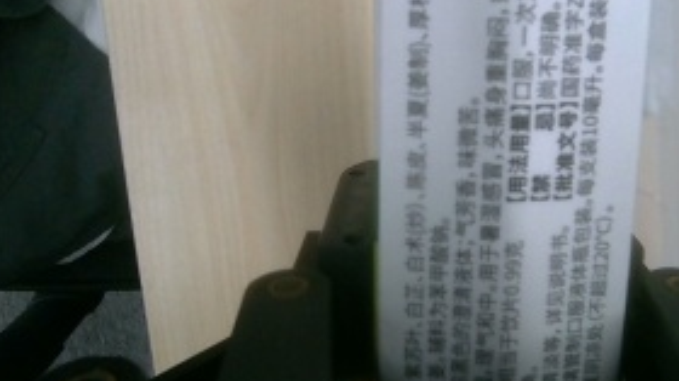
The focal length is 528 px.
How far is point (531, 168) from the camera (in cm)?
6.3
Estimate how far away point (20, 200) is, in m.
0.321
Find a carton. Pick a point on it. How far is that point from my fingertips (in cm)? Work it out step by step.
Where the fingertips would meet: at (448, 205), depth ≈ 11.2 cm
Carton: at (517, 93), depth ≈ 6.1 cm
Ahead = object depth − fingertip depth = 6.1 − 11.2 = -5.1 cm
Right of the fingertips ≈ 0.4 cm
Down from the fingertips ≈ -1.7 cm
Straight-line distance = √(ahead² + right² + down²) = √((-5.1)² + 0.4² + (-1.7)²) = 5.4 cm
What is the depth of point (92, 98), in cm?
31.5
